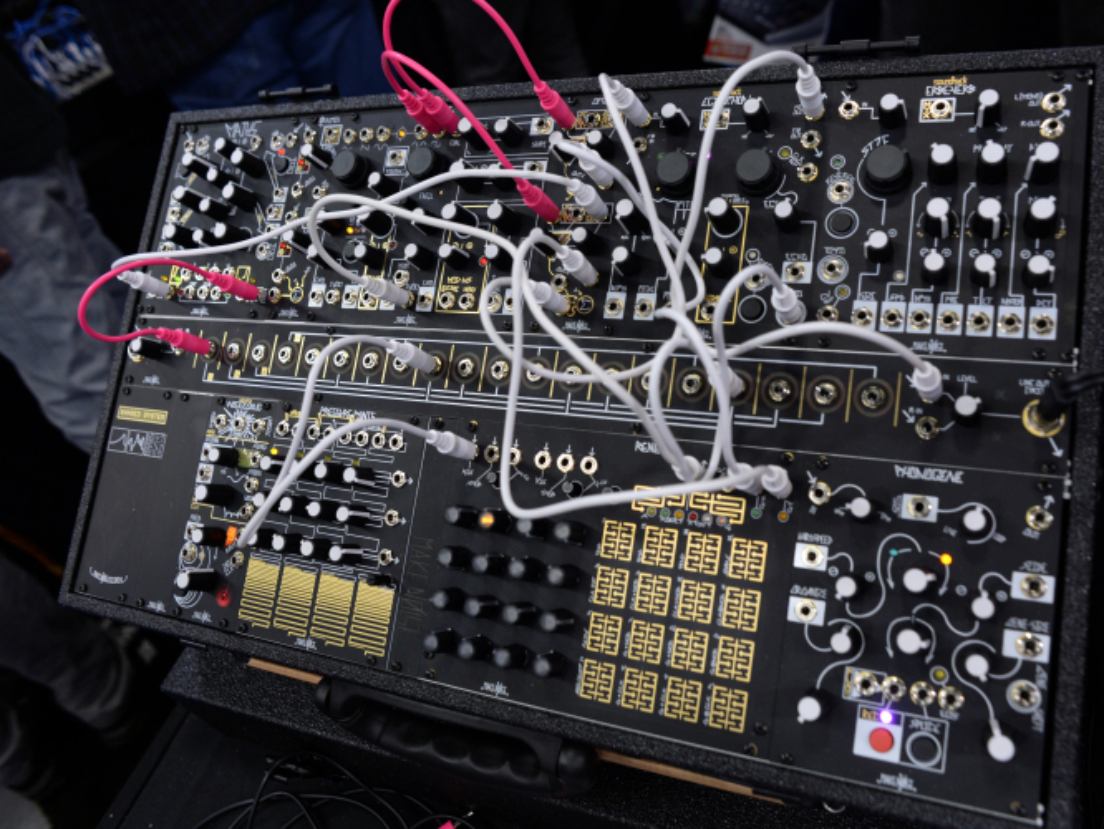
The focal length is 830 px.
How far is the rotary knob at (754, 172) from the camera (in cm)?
38.2
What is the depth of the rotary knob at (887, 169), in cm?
36.1
